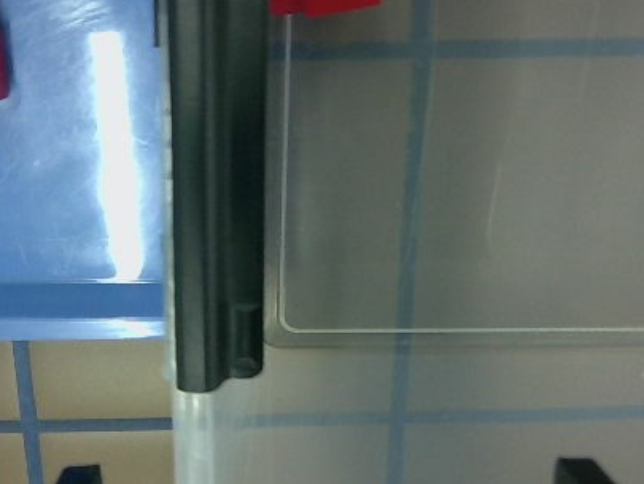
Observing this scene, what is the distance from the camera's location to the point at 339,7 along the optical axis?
0.363 m

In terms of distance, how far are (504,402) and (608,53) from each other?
0.226 meters

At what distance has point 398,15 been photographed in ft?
1.323

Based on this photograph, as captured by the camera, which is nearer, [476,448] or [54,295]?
[54,295]

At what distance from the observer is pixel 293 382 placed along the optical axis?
0.478 meters

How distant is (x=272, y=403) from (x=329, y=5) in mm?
254

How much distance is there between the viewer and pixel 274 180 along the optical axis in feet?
1.409

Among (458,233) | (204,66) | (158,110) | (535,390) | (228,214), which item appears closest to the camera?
(204,66)

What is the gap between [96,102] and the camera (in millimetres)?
405

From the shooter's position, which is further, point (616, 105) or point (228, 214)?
point (616, 105)

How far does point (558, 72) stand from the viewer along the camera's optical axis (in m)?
0.423

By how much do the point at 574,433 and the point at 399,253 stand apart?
0.179 meters

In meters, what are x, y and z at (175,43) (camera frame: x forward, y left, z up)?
(0.229, 0.046, 0.063)

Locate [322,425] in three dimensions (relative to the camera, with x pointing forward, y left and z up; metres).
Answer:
(0.490, 0.000, -0.120)

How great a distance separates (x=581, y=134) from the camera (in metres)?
0.437

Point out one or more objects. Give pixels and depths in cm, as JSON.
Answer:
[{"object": "latch", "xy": [215, 132], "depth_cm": 24.2}]

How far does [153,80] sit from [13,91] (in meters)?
0.079

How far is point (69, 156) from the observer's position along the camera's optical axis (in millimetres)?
414
